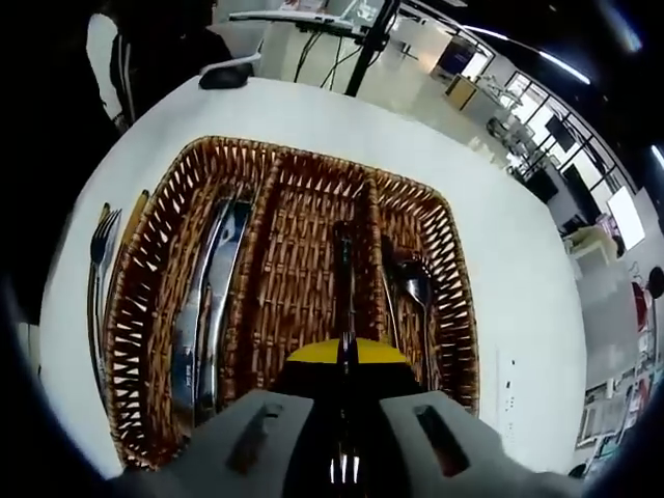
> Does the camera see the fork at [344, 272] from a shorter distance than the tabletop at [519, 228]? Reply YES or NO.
YES
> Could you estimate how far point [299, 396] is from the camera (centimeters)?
~6.1cm
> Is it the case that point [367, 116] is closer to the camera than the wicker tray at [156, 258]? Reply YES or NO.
NO
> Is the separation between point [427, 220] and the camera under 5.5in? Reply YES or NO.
NO
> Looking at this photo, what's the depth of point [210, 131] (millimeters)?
~223mm
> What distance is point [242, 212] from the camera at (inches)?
~7.0in
